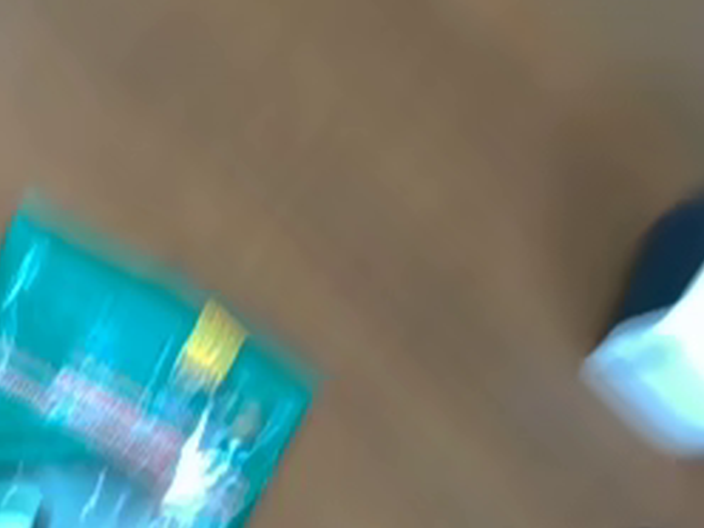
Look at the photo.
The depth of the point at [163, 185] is 38.5 cm.
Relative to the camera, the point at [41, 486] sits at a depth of 30.5 cm.
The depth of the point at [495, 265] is 48.9 cm.
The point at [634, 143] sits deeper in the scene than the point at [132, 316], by 24.1 cm.
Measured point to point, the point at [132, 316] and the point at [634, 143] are 35.5 cm apart.
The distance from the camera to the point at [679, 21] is 53.2 cm.
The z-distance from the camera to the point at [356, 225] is 44.2 cm.
